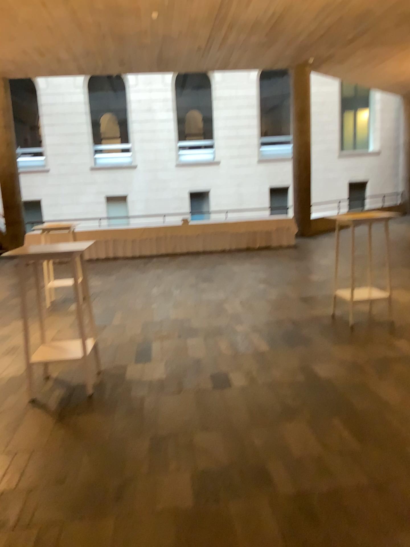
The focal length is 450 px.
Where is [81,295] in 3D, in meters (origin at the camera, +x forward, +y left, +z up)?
(3.75, 1.02, -0.23)

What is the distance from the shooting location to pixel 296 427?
301 cm

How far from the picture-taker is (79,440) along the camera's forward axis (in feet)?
9.83

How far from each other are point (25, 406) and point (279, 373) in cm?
208

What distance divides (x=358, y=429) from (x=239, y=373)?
3.97ft

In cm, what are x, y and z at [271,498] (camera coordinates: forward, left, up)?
(234, -35, -119)

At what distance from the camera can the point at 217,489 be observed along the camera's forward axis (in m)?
2.42

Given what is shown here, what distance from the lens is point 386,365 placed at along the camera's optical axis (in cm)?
397

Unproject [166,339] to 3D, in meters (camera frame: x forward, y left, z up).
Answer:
(4.94, 0.41, -0.79)

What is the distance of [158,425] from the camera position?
3129mm

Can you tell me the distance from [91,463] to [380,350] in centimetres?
287

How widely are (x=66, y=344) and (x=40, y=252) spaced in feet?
2.91

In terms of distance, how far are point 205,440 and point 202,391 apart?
735 millimetres

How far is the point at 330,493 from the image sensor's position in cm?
235

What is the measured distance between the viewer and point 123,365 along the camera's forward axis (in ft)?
14.0

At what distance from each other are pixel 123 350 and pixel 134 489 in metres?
2.28

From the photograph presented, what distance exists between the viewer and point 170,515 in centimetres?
224

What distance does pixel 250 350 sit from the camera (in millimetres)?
4508
